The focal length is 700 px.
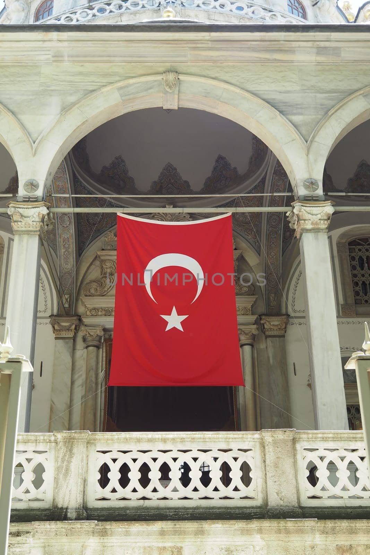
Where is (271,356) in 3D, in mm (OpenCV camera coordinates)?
(1683, 1544, 13625)

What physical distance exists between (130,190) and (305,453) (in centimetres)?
849

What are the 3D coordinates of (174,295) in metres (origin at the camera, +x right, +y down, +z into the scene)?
(-0.13, 0.24, 9.32)

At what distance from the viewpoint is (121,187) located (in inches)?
587

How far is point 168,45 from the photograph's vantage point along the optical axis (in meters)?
10.5

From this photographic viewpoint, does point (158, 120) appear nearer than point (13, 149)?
No

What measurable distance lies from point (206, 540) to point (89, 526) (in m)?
1.20

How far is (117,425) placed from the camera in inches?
506

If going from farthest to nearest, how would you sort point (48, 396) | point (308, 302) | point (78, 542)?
point (48, 396), point (308, 302), point (78, 542)

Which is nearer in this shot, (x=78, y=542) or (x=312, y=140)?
(x=78, y=542)

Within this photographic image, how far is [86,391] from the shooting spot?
13305 mm

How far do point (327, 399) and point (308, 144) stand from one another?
3695mm

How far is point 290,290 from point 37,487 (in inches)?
291

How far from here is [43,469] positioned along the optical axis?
8.75 metres

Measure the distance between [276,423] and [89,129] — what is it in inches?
251

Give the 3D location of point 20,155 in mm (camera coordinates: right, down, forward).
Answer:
(-2342, -1742, 9961)

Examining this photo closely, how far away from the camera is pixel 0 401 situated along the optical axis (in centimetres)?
508

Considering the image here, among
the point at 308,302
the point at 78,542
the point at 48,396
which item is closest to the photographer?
the point at 78,542

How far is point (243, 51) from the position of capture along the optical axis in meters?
10.5

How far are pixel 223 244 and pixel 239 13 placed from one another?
6772mm

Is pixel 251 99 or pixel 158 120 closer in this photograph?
pixel 251 99

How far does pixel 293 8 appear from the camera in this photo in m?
19.0

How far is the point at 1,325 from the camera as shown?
541 inches
